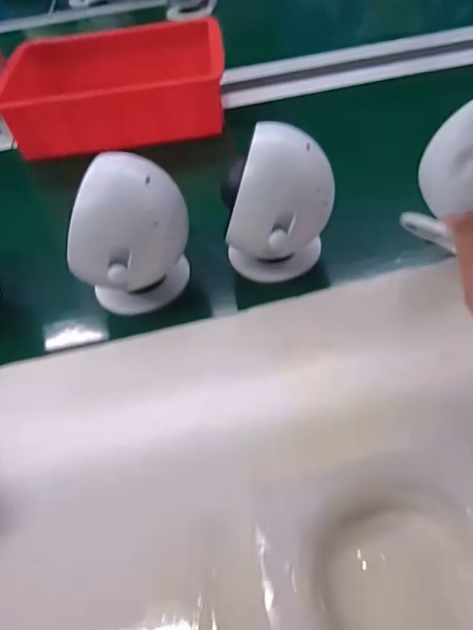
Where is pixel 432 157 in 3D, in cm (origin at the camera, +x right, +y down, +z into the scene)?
(15.9, -12.8, 37.8)

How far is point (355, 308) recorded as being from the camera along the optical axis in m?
0.424

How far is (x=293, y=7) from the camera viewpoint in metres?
1.124

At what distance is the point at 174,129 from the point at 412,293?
41.8 centimetres

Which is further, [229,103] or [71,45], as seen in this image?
[229,103]

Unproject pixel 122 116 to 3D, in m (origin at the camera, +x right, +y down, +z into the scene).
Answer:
(-0.149, -0.264, 0.647)

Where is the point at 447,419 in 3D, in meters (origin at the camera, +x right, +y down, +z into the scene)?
(0.142, 0.070, 0.318)

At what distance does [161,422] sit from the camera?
15.33 inches

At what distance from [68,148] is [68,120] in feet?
0.116

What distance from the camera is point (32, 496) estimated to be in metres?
0.362

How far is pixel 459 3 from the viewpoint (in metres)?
1.241

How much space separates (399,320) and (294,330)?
8.9 centimetres

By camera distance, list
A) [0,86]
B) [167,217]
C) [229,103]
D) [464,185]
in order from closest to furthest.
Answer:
[464,185] → [167,217] → [0,86] → [229,103]

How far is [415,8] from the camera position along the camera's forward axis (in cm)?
105.7

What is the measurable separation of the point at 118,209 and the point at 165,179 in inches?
2.10

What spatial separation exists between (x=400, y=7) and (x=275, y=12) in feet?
0.942

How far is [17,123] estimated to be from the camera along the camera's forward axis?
62.2cm

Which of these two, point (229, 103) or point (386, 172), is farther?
point (229, 103)

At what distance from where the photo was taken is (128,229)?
38.8 cm

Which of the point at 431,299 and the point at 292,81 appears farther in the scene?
the point at 292,81

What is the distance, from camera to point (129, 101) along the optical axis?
640 mm

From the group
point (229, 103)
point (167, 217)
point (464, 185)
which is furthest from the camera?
point (229, 103)

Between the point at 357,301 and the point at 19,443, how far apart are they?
0.298m
